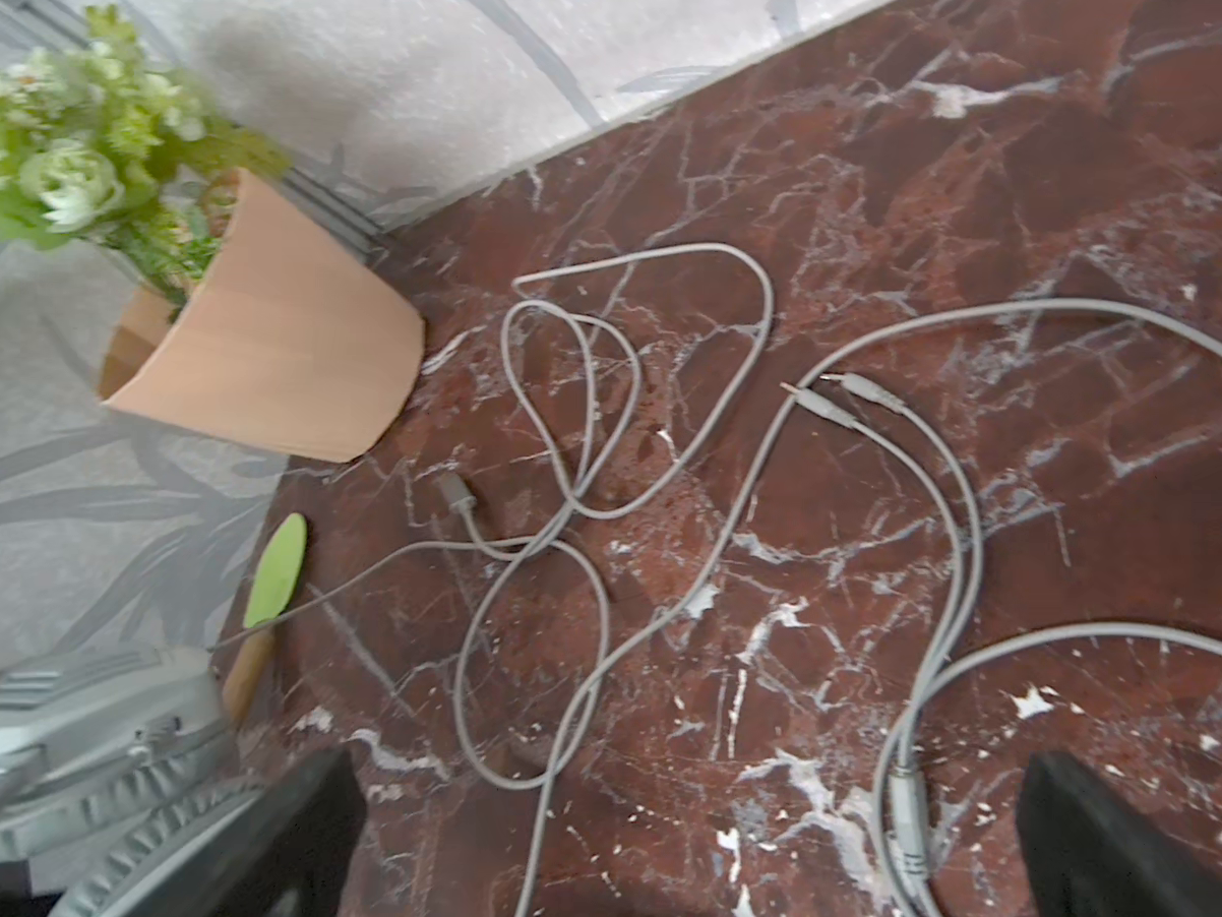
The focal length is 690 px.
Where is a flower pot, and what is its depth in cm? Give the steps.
Position in the image: (287, 356)
Endpoints: (191, 297), (367, 448)
Size in the image = √((367 - 191)² + (448 - 297)²) = 232 px
Physical size ≈ 18.1 cm
Distance from the camera = focal length × physical size / size in the image = 690 × 18.1 / 232 = 53.8 cm
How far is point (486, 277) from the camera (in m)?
0.623
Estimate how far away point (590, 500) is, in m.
0.432
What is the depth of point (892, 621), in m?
0.295
